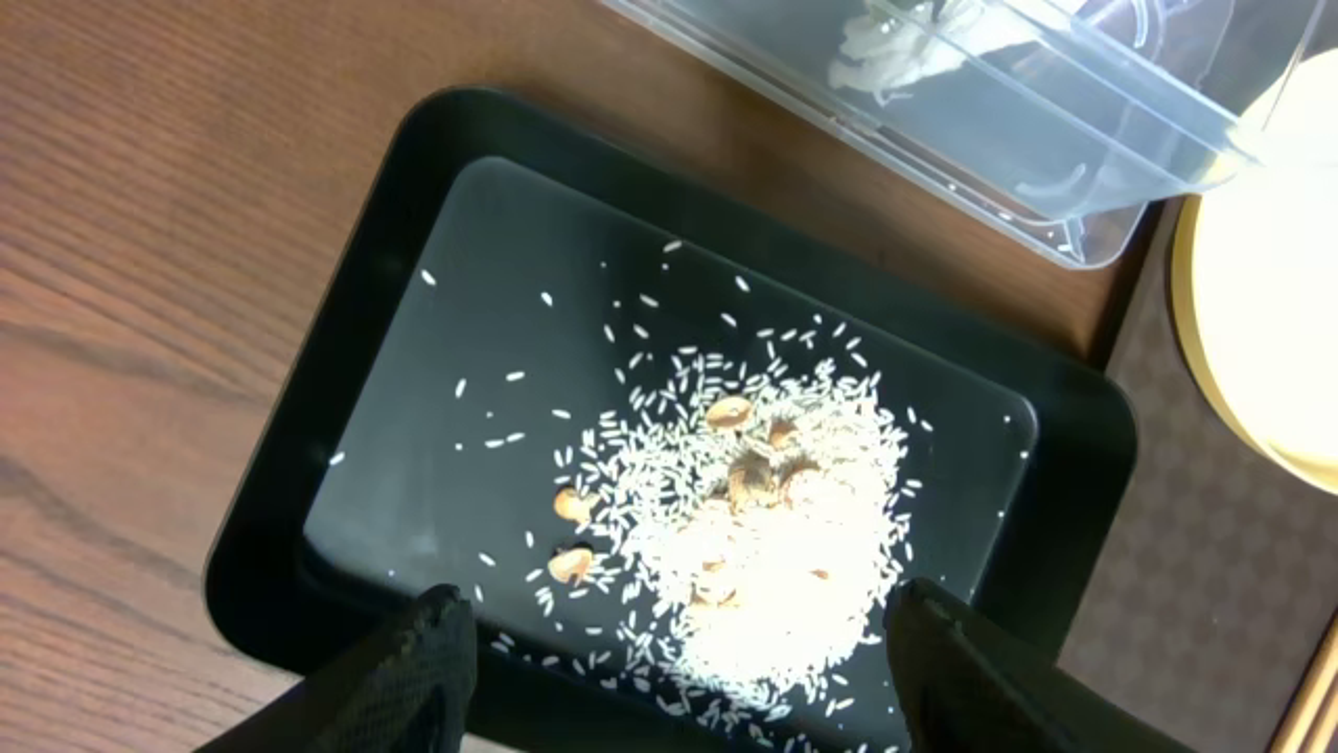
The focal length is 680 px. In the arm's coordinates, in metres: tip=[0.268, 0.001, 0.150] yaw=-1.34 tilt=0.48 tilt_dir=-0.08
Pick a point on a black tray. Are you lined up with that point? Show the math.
Black tray: pixel (517, 210)
Going straight down, the gripper lands at: (604, 470)
Offset right in the image ≈ -0.032 m
Offset up in the image ≈ 0.094 m
Image right, in the arm's axes = (cos(yaw), sin(yaw)) = (cos(-1.34), sin(-1.34)) = (0.229, -0.973)
Image up, in the arm's axes = (-sin(yaw), cos(yaw)) = (0.973, 0.229)
Move = offset right × image right + offset up × image up = -0.032 × (0.229, -0.973) + 0.094 × (0.973, 0.229) = (0.084, 0.053) m
Target = tip + move = (0.268, 0.001) + (0.084, 0.053) = (0.352, 0.054) m
Length of the move = √(0.084² + 0.053²) = 0.099 m
Lined up (within 0.02 m)? 0.099 ≥ 0.02, so no
